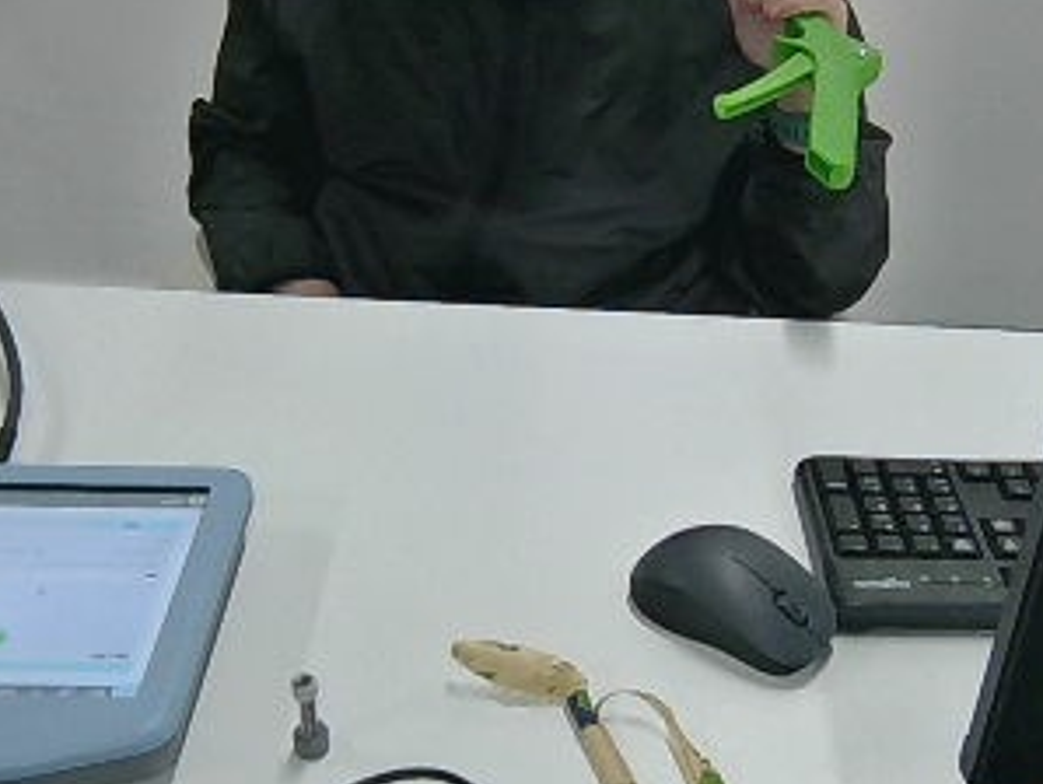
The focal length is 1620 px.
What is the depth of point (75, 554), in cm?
78.8
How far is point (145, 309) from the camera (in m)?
1.071
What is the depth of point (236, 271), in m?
1.346
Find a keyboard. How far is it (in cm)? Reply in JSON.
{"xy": [911, 540], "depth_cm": 84.1}
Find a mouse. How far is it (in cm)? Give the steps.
Pixel: (715, 586)
Opposite edges: (644, 552), (830, 633)
Size in the image = √((830 - 644)² + (633 - 552)²) = 203 px
Physical size ≈ 10.0 cm
Depth = focal length × physical size / size in the image = 1620 × 10.0 / 203 = 79.8 cm
